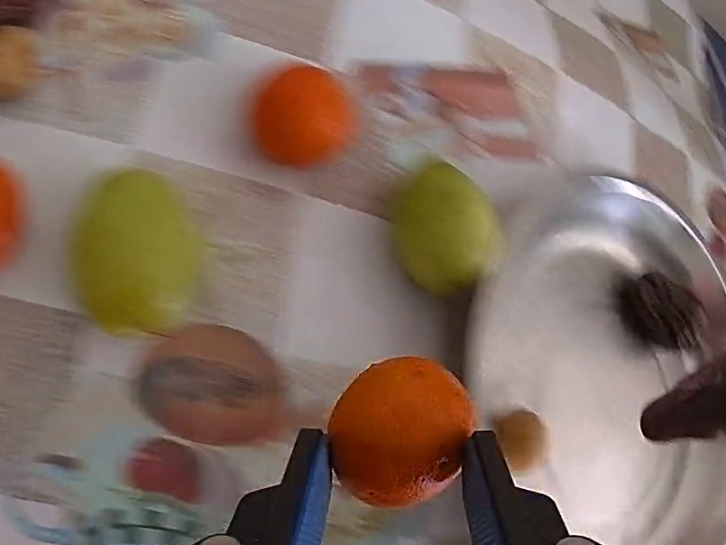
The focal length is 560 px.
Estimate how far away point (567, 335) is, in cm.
25.9
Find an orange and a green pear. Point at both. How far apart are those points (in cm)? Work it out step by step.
Orange: at (403, 422), depth ≈ 11.3 cm
Green pear: at (137, 252), depth ≈ 13.8 cm
Gap in the image plane ≈ 8.0 cm
Depth gap = 13.8 - 11.3 = 2.5 cm
Distance = sqrt(gap in the image plane^2 + depth gap^2) = sqrt(8.0^2 + 2.5^2) = 8.4 cm
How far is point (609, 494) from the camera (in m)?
0.254
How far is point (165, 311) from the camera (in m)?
0.145
